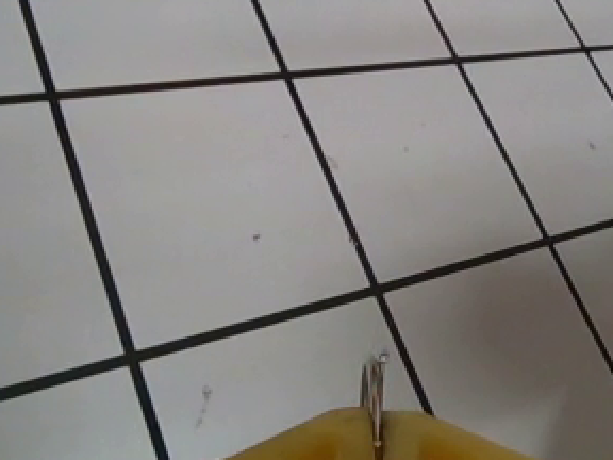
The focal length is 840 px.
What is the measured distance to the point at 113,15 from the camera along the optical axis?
1.099 ft

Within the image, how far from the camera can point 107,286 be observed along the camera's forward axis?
28.6cm

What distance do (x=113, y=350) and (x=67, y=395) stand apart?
0.066 ft

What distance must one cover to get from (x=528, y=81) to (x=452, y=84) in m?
0.053

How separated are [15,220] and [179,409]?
8.2 centimetres

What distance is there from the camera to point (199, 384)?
285 mm

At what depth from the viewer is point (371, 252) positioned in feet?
1.110

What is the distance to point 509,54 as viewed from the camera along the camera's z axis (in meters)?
0.432

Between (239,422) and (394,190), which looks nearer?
(239,422)

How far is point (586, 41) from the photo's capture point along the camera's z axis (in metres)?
0.467

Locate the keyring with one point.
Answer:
[375,382]

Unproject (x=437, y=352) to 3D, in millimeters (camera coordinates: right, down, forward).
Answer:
(51, 47, 332)

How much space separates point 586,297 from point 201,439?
0.630 feet

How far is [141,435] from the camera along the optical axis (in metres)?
0.271

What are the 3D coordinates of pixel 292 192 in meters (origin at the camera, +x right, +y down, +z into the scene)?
(-0.005, -0.015, 0.334)

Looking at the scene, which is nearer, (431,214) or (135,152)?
(135,152)

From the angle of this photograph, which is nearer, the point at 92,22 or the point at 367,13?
the point at 92,22

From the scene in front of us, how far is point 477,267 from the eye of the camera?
35.9 cm
